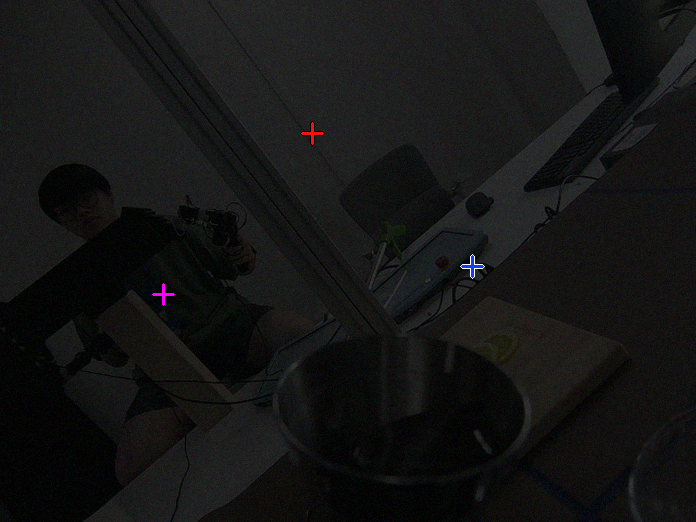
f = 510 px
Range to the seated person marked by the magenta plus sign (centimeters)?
164 cm.
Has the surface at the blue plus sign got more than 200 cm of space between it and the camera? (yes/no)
No.
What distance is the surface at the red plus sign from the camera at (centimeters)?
256 cm.
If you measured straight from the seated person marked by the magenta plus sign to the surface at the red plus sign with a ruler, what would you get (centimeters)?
126 cm.
